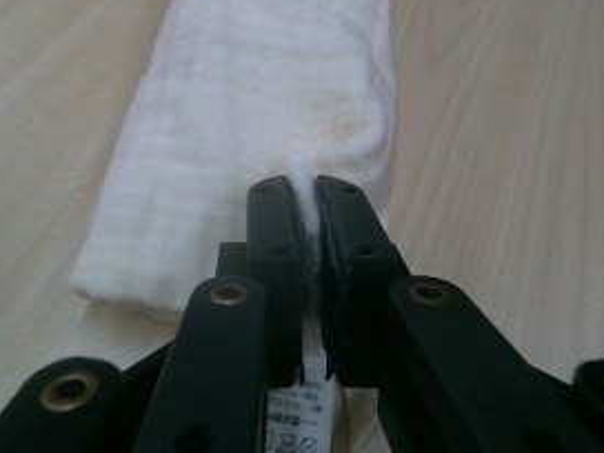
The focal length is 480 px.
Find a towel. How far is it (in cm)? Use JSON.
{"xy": [263, 103], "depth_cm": 12.9}
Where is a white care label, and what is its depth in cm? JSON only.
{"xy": [298, 416], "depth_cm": 8.0}
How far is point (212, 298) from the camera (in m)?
0.07
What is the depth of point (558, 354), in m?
0.12
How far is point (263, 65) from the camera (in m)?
0.14
